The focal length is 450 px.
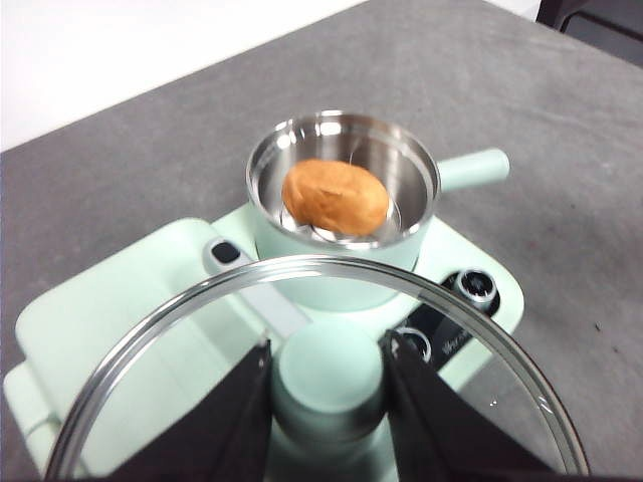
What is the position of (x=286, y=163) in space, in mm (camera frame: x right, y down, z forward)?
(-37, -68, 397)

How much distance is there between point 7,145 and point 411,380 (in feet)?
2.129

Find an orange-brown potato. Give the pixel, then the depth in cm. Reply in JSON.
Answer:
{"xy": [336, 198], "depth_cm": 36.2}

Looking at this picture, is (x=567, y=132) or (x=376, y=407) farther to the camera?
(x=567, y=132)

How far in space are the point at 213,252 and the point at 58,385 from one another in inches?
5.25

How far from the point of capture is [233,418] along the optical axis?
8.4 centimetres

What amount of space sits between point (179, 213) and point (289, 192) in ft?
0.652

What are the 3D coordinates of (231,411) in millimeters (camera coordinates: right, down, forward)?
(-18, 32, 85)

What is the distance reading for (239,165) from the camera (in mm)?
572

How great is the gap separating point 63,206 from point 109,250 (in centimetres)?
9.1

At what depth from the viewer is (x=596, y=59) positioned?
0.765 metres

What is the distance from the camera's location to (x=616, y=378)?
41.6cm

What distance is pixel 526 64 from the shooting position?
2.445 feet

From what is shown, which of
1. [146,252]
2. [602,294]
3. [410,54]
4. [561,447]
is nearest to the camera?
[561,447]

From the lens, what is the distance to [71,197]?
52.6 cm

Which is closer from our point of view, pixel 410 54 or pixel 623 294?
pixel 623 294

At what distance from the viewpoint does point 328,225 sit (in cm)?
36.9

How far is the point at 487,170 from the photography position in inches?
16.35
